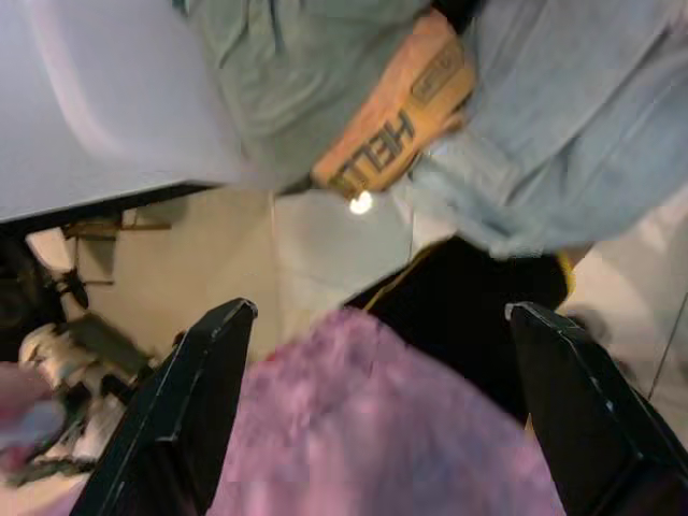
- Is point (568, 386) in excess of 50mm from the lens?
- Yes.
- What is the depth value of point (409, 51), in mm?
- 255mm.
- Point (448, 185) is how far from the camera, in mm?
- 255mm.
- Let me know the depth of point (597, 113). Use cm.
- 18.9cm.
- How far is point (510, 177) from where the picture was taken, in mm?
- 225mm.
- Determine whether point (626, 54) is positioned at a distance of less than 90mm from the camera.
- No.
